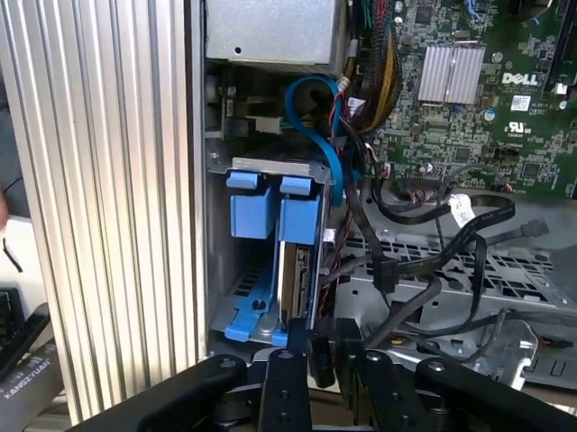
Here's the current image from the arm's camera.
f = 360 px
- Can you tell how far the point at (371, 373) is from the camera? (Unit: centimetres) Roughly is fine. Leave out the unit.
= 10
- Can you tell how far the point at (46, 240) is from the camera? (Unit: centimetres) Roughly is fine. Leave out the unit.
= 44
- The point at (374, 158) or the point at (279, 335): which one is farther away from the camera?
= point at (374, 158)
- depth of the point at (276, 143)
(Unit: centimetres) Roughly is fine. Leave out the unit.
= 26
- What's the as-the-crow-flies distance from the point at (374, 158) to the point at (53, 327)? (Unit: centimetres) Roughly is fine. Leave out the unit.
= 48
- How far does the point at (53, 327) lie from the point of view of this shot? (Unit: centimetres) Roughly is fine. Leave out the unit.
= 49
